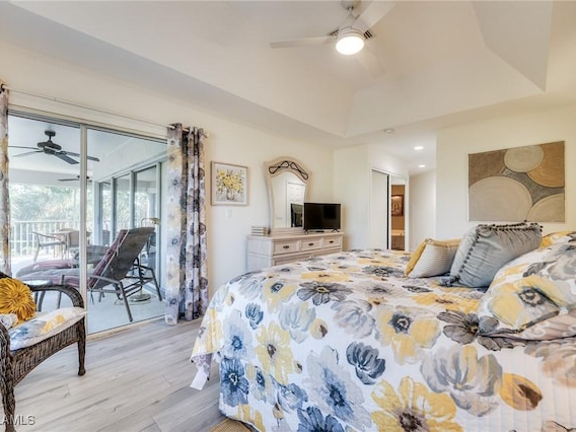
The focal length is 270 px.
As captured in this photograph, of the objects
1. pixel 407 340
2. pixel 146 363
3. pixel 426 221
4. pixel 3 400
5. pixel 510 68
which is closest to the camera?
pixel 407 340

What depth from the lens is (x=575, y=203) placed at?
284 centimetres

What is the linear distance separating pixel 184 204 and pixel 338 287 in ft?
7.02

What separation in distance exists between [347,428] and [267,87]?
9.97 ft

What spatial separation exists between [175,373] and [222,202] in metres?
1.94

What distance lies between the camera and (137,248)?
2.85 meters

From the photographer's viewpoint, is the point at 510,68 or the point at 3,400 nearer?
the point at 3,400

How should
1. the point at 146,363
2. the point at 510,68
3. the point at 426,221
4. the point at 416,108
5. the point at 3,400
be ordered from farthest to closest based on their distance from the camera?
the point at 426,221 > the point at 416,108 > the point at 510,68 > the point at 146,363 > the point at 3,400

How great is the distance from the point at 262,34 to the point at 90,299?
312 centimetres

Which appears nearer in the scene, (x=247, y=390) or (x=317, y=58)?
(x=247, y=390)

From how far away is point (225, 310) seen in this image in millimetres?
1501

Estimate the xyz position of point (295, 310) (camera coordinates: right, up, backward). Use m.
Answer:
(0.03, -0.43, -1.22)

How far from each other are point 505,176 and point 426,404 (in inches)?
133

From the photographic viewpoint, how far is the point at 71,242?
8.05 feet

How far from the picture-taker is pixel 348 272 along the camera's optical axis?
5.66 feet

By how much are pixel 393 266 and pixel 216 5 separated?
8.37 feet

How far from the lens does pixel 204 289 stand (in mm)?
3001

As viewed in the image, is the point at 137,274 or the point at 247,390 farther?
the point at 137,274

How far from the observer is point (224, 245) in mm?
3407

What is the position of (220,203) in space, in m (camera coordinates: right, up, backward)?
(-0.84, 0.16, -3.33)

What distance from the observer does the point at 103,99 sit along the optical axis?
2446 mm

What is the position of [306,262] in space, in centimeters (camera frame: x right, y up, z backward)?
(14, -36, -206)

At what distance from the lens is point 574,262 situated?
866mm
